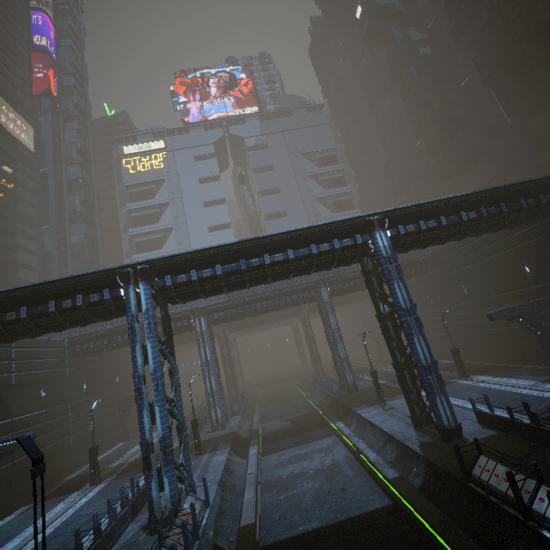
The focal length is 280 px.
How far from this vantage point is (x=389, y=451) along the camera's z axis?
50.0 ft

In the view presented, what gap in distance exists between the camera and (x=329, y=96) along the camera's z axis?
74.3 m

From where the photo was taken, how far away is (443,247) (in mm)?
28859

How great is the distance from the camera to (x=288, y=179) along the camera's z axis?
205 feet

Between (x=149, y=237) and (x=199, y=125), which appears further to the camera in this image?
(x=199, y=125)

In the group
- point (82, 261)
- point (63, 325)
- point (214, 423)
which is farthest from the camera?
point (82, 261)

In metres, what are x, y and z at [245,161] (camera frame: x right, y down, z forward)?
(-7.92, -30.41, 73.44)

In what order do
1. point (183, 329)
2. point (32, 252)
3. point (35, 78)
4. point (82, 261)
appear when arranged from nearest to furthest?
point (183, 329), point (32, 252), point (82, 261), point (35, 78)

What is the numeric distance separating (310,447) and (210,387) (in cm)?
1361

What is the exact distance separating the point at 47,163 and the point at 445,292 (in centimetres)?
6966

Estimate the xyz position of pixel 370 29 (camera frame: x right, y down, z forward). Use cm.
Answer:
(1658, -4246, 4759)

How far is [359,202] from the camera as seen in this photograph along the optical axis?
214ft

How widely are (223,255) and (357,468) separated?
45.3ft

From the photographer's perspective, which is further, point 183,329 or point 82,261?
point 82,261

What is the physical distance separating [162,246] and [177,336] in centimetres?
2334

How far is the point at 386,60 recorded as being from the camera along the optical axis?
5200cm

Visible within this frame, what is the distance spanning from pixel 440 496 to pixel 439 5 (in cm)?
5864

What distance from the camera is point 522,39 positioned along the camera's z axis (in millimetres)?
27812

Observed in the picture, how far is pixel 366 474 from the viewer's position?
14328mm

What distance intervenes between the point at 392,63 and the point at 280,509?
6132 cm

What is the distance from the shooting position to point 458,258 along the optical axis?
27.1 m

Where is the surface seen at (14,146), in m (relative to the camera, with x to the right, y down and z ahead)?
(-44.67, -22.00, 47.09)
